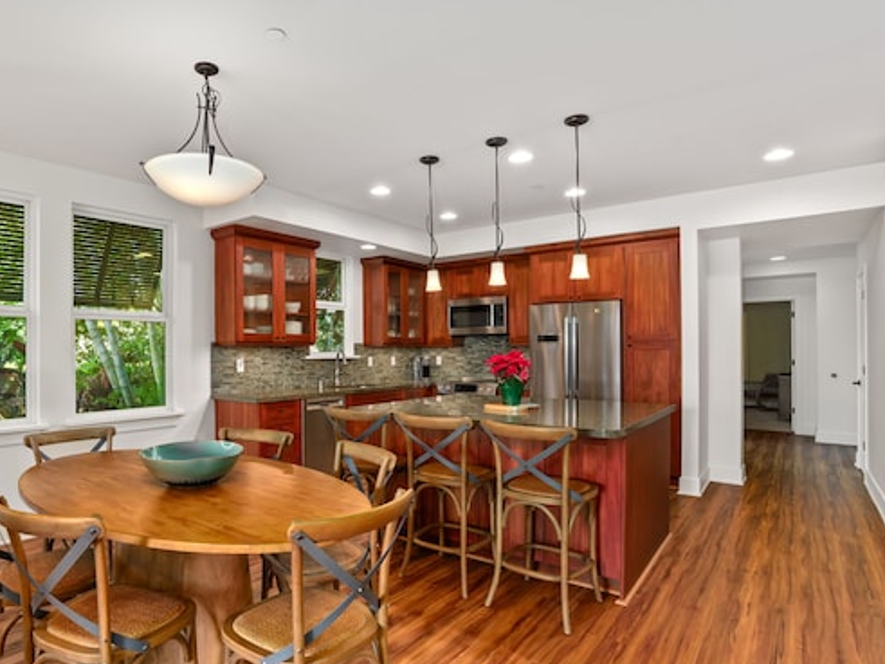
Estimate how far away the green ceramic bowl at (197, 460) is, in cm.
213.9
